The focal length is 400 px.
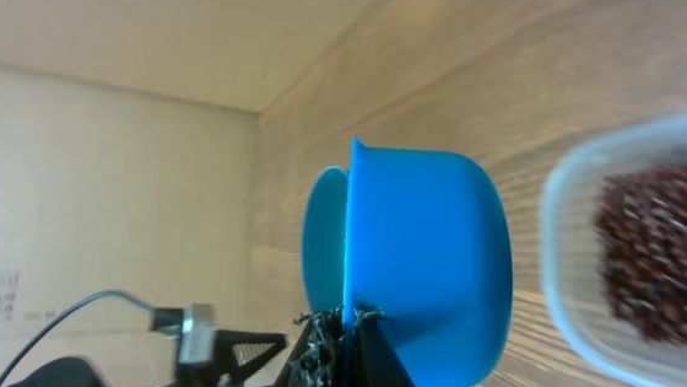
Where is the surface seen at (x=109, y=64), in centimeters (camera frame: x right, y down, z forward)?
(-50.3, -27.8, 85.8)

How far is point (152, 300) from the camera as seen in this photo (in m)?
1.074

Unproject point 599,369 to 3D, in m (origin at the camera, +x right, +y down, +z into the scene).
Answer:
(0.166, 0.114, 0.253)

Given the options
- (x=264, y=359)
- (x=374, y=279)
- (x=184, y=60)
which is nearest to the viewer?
(x=374, y=279)

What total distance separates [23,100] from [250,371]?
0.932 m

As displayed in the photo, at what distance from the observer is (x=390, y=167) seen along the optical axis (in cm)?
11.7

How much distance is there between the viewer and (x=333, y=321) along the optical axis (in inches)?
3.39

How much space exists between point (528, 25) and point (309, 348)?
1.115 ft

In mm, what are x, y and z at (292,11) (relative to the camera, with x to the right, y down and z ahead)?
(-79, -282, 612)

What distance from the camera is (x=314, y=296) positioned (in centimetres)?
45.2

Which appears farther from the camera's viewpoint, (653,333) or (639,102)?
(639,102)

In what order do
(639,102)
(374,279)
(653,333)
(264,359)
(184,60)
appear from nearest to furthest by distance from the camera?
(374,279)
(653,333)
(639,102)
(264,359)
(184,60)

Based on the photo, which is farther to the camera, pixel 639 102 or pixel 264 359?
pixel 264 359

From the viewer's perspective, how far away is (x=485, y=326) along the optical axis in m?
0.102

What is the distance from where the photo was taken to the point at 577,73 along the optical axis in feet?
0.918

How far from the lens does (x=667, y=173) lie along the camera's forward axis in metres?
0.194

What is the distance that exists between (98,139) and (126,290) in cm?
39.4

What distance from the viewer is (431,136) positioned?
0.430 m

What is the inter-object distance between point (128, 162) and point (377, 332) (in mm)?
1126

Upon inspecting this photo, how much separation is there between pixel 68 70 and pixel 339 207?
2.690 feet

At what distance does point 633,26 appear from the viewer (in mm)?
247

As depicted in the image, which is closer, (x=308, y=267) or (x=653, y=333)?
(x=653, y=333)

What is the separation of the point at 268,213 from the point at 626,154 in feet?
2.789
